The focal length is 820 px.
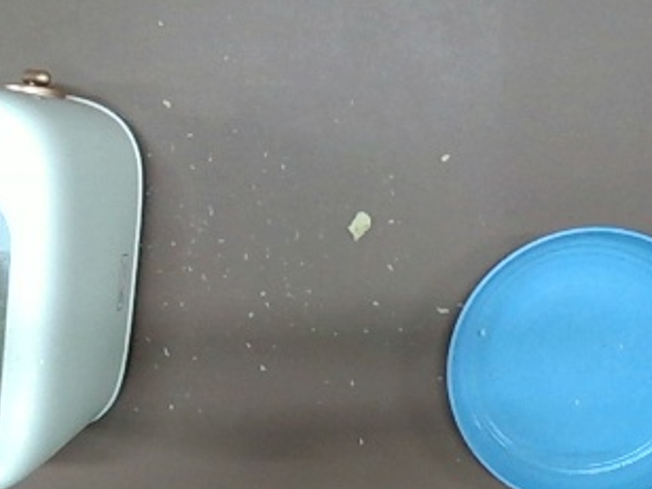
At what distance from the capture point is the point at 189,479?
1.975 feet

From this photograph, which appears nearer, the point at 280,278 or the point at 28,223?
the point at 28,223

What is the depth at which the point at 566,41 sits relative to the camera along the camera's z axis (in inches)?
21.80

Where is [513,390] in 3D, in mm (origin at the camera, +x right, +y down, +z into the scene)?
(133, 103, 575)

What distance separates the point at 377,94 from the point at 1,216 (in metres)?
0.261

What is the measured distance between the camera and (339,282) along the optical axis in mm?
580

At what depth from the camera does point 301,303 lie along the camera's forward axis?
0.583 m

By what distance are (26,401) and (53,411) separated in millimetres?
28

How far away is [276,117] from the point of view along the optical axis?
0.569 m

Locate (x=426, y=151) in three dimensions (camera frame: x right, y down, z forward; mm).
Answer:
(70, -64, 567)

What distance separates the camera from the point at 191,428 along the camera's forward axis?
0.597 m

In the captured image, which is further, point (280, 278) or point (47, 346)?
point (280, 278)

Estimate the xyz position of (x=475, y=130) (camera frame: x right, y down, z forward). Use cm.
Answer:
(10.3, -7.9, 56.3)

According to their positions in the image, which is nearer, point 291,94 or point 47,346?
point 47,346

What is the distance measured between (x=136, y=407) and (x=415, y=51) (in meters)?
0.321

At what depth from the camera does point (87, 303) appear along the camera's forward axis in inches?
18.95

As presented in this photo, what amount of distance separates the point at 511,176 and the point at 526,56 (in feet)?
0.271

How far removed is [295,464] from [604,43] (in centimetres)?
36.7

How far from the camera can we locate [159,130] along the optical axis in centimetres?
57.4

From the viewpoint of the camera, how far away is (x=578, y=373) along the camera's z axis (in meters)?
0.572

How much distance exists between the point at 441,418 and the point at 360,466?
0.069m
